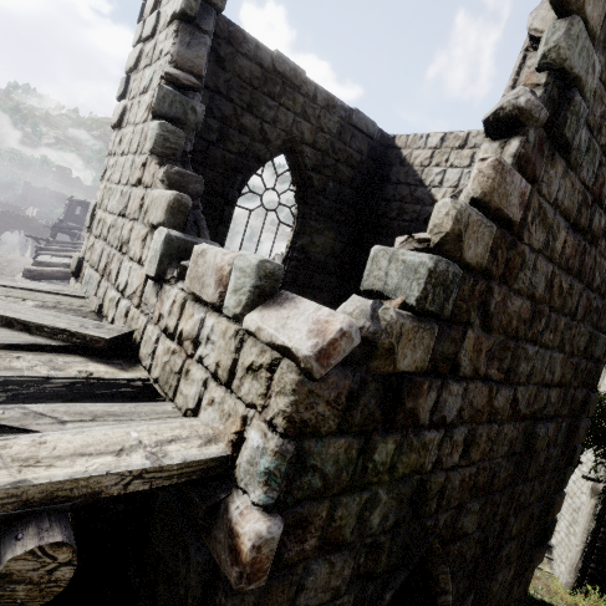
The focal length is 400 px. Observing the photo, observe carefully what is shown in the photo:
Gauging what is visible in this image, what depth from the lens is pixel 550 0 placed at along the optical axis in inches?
111

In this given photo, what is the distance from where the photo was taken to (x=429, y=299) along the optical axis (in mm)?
2448

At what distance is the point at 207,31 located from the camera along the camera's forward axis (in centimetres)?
510

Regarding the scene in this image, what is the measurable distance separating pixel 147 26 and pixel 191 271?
4715mm

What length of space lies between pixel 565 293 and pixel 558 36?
8.06ft

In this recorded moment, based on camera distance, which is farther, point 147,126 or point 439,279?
point 147,126

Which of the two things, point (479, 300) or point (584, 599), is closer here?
point (479, 300)

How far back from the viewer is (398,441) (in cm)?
282

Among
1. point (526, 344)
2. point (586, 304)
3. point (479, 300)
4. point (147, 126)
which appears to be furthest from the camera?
point (147, 126)

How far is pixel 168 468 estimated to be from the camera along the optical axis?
224cm

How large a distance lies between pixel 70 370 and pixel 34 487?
1642mm

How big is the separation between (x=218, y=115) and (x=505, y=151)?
5.50 metres

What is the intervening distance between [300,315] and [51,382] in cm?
204

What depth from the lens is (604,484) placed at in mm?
12100

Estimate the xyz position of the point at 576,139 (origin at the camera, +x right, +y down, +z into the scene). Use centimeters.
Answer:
(232, -138, 319)

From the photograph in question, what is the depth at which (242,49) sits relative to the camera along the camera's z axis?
6973 mm

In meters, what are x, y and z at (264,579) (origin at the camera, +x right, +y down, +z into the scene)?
(-0.20, 1.51, 2.22)

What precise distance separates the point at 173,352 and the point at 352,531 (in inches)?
75.4

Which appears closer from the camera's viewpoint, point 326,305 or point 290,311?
point 290,311

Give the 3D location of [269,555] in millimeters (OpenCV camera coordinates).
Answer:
(-175, 1363, 2198)

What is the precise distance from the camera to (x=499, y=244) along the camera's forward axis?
9.87 ft

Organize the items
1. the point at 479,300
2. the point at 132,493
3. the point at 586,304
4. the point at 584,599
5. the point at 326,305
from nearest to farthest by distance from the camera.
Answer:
the point at 479,300 < the point at 132,493 < the point at 586,304 < the point at 326,305 < the point at 584,599

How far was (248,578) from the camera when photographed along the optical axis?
2.15 metres
